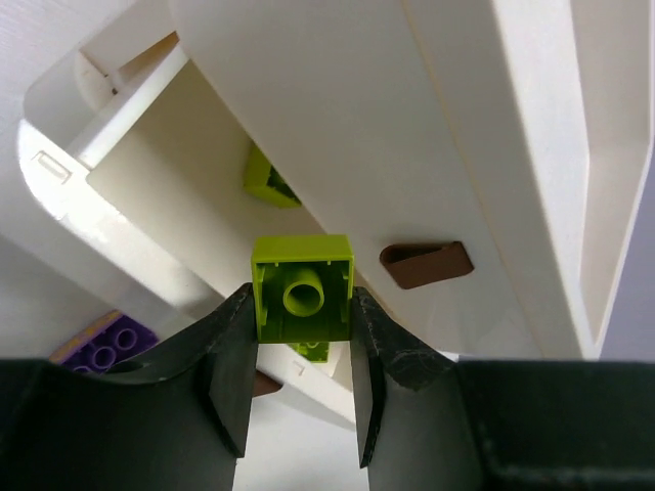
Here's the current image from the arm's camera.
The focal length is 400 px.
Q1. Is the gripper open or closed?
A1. It is partly closed, with its fingers gripping a green brick.

Q2. What is the distance between the camera and the lime brick at 304,288?
A2. 14.3 centimetres

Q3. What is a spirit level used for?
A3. It is used to check whether a surface is perfectly horizontal or vertical.

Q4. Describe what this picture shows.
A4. A black two-fingered gripper holds a lime green toy brick above a white plastic container, with more green, purple and brown pieces around it.

